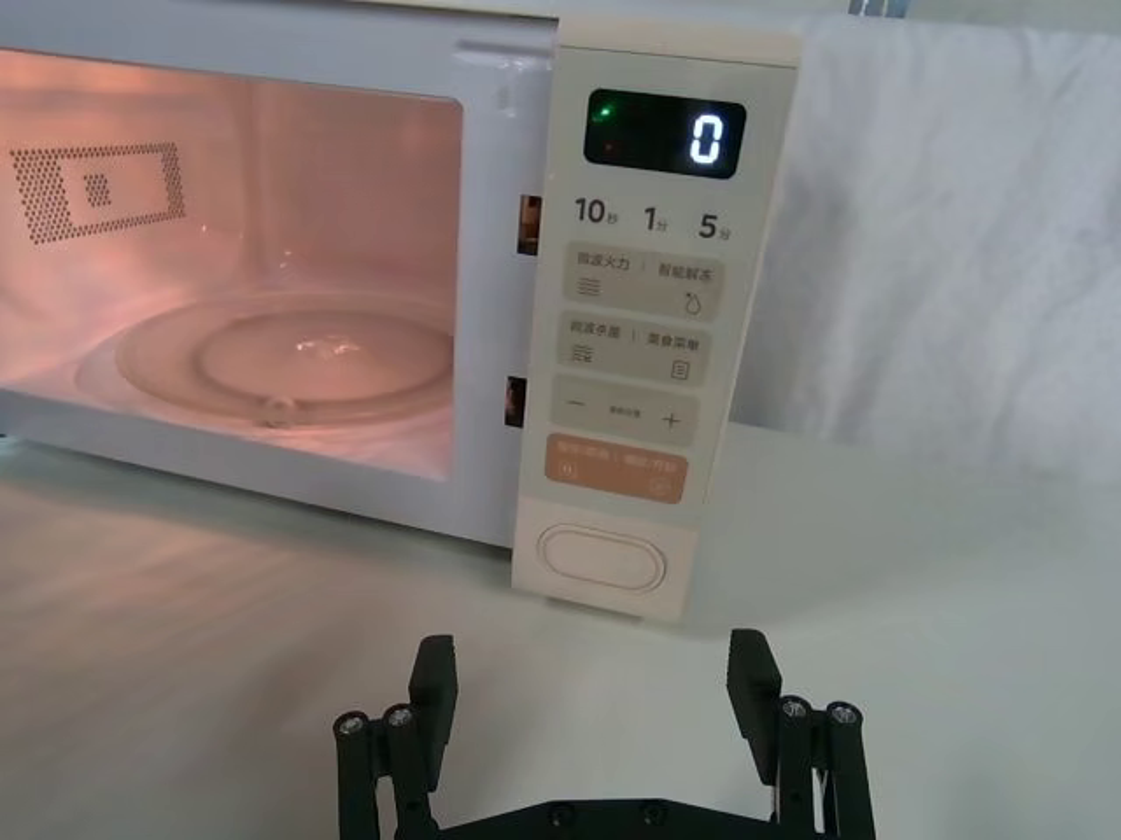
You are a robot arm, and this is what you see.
Figure out the length of the button at (592, 555). (in inches) Leave out the unit. 2.3
